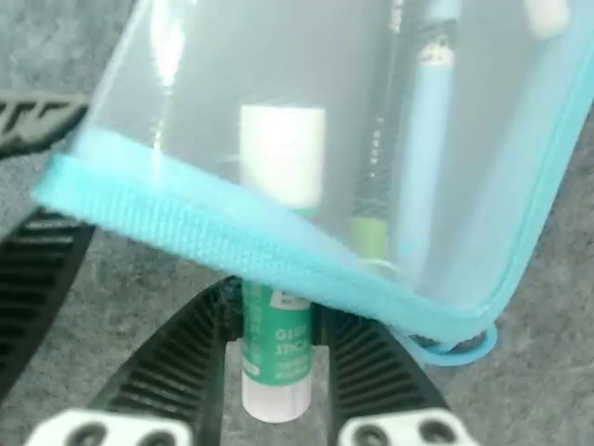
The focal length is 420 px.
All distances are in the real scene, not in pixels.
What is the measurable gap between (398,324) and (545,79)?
0.403 ft

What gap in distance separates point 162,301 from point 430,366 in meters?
0.141

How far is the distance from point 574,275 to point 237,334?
6.77 inches

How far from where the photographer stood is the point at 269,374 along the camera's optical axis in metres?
0.116

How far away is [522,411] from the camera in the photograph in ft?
0.747

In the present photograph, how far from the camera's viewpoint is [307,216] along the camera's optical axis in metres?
0.119

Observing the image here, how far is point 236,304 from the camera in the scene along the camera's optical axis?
0.389 feet

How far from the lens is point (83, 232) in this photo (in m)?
0.107

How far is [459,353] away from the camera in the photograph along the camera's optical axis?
0.694ft

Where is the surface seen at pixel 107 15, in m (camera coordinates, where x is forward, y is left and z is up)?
(0.167, 0.079, 0.083)

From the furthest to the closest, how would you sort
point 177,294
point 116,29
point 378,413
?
point 177,294, point 116,29, point 378,413

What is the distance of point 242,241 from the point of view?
104 millimetres

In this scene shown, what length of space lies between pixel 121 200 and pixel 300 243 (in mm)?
45

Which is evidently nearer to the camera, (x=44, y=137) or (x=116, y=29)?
(x=44, y=137)

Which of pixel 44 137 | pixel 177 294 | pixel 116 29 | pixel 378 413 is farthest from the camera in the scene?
pixel 177 294

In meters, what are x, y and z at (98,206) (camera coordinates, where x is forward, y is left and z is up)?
(0.096, 0.047, 0.004)

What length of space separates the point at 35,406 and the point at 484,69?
0.915ft

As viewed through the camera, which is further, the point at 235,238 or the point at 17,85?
the point at 17,85

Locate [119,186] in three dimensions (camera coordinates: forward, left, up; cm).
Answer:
(9.7, 4.3, 0.9)

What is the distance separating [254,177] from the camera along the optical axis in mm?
120

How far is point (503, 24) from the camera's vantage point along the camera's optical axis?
16.4 centimetres

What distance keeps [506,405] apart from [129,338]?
0.202 m

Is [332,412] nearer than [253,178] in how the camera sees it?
Yes
